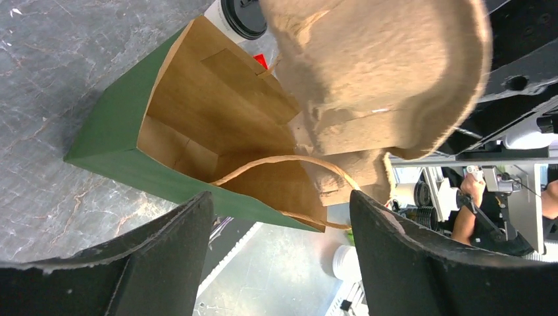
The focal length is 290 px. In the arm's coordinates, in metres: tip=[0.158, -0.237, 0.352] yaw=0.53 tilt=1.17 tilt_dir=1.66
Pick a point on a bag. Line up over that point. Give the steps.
Bag: pixel (189, 118)
Spot straight below the gripper: (105, 190)
Offset right in the picture ≈ 0.079 m
Offset up in the picture ≈ 0.099 m
Picture right, in the arm's axes = (cos(yaw), sin(yaw)) = (cos(0.53), sin(0.53)) = (0.863, 0.506)
Picture up, in the arm's axes = (-sin(yaw), cos(yaw)) = (-0.506, 0.863)
Move = offset right × picture right + offset up × picture up = 0.079 × (0.863, 0.506) + 0.099 × (-0.506, 0.863) = (0.018, 0.125) m
Goal = tip + move = (0.158, -0.237) + (0.018, 0.125) = (0.176, -0.112) m
Length of the move = √(0.018² + 0.125²) = 0.126 m
Lined up already (within 0.02 m)? 0.126 ≥ 0.02, so no
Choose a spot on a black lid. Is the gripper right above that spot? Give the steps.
Black lid: pixel (241, 22)
Spot straight below the gripper: (105, 190)
Offset right in the picture ≈ 0.140 m
Offset up in the picture ≈ 0.251 m
Picture right, in the arm's axes = (cos(yaw), sin(yaw)) = (cos(0.53), sin(0.53)) = (0.863, 0.506)
Picture up, in the arm's axes = (-sin(yaw), cos(yaw)) = (-0.506, 0.863)
Move = offset right × picture right + offset up × picture up = 0.140 × (0.863, 0.506) + 0.251 × (-0.506, 0.863) = (-0.006, 0.287) m
Goal = tip + move = (0.158, -0.237) + (-0.006, 0.287) = (0.152, 0.050) m
Length of the move = √((-0.006)² + 0.287²) = 0.287 m
Lined up (within 0.02 m)? 0.287 ≥ 0.02, so no
